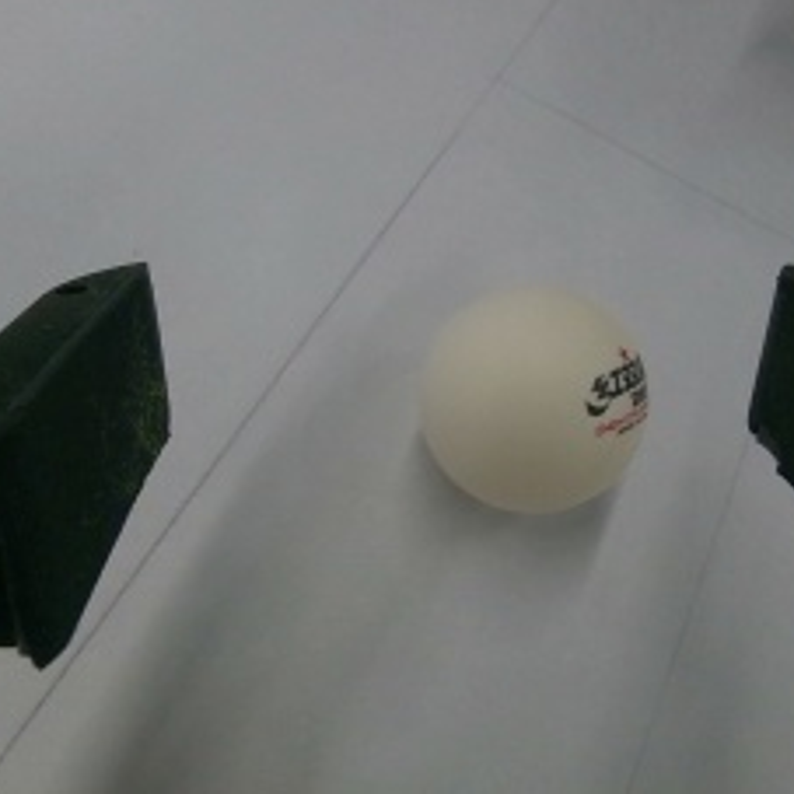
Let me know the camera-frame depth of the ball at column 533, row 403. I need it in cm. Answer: Around 11.8 cm.
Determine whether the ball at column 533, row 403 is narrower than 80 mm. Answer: Yes.
